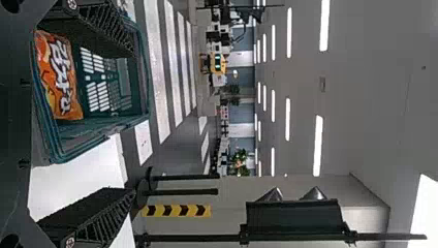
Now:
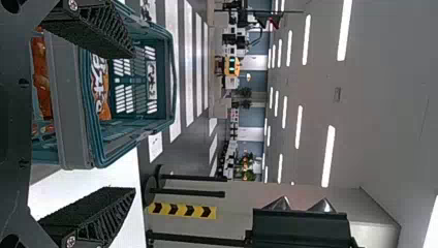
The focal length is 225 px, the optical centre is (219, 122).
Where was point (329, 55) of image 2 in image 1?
[311, 46]
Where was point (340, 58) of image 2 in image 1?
[322, 48]
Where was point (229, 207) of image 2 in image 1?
[223, 203]
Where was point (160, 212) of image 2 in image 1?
[154, 214]
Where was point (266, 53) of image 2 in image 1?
[251, 48]
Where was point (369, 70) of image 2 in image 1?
[351, 58]
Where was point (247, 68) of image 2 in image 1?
[233, 65]
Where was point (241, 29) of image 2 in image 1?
[224, 26]
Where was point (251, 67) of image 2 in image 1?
[237, 64]
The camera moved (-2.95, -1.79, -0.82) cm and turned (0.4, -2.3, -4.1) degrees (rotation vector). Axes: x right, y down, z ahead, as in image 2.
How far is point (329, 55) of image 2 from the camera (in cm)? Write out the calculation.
Match in image 1: (311, 46)
Lens distortion: small
Without the rotation = (311, 46) rotated by (-0.4, 2.3, 4.1) degrees = (327, 54)
Parallax in x = 327 − 329 = -2 px, too small to triangulate
Estimated depth ≈ 440.0 cm
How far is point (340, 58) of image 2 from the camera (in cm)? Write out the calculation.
Match in image 1: (322, 48)
Lens distortion: small
Without the rotation = (322, 48) rotated by (-0.4, 2.3, 4.1) degrees = (338, 56)
Parallax in x = 338 − 340 = -2 px, too small to triangulate
Estimated depth ≈ 380.1 cm
